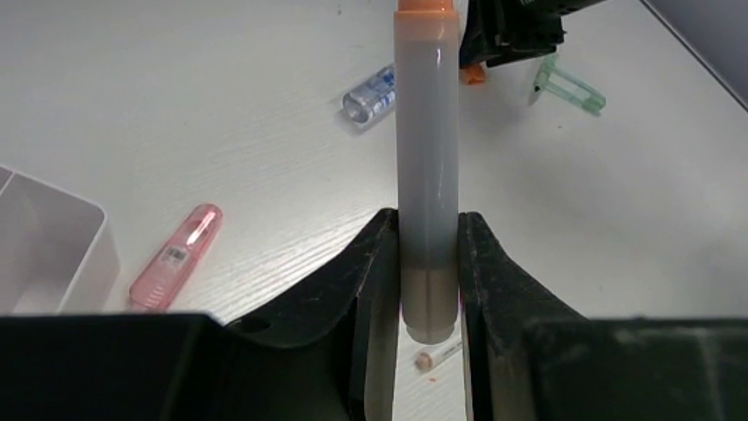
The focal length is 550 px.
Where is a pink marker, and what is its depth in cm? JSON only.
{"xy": [165, 273], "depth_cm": 37.2}
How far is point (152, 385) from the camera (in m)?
0.032
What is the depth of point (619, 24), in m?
0.752
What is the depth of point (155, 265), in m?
0.373
